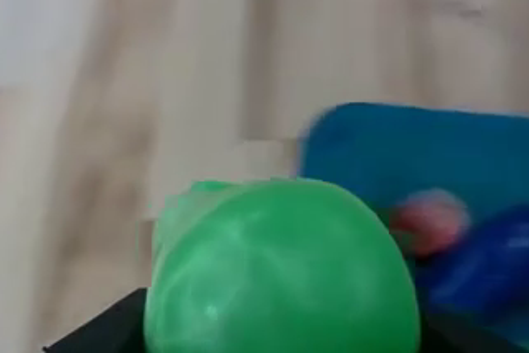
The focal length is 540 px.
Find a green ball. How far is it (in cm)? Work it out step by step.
Position in the image: (280, 314)
Endpoints: (145, 333), (419, 333)
Size in pixels = 419 − 145 = 274 px
Physical size ≈ 4.3 cm
Distance = focal length × physical size ÷ size in pixels = 540 × 4.3 ÷ 274 = 8.5 cm
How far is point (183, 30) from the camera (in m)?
0.318
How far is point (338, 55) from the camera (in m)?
0.286
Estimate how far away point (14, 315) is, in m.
0.261
